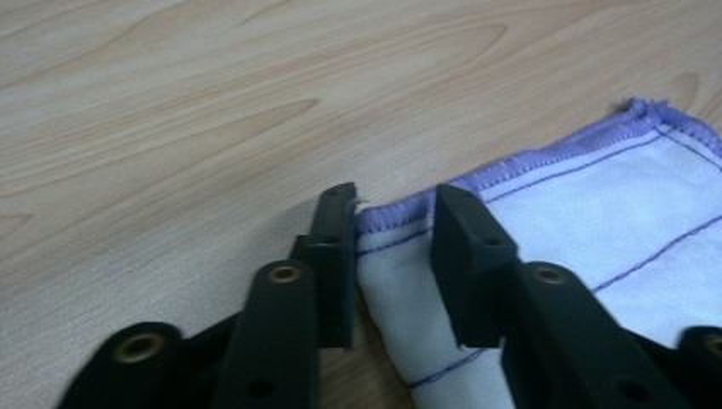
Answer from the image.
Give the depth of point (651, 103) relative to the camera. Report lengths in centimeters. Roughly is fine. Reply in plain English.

The estimated depth of point (651, 103) from the camera is 15cm.

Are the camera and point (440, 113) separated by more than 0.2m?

no

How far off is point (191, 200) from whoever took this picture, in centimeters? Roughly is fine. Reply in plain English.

Point (191, 200) sits 11cm from the camera.

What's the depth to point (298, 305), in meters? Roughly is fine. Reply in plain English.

In camera coordinates, point (298, 305) has a depth of 0.06m.

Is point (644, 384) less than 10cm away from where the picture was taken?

yes

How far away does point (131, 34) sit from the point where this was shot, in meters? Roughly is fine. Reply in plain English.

In camera coordinates, point (131, 34) has a depth of 0.14m.

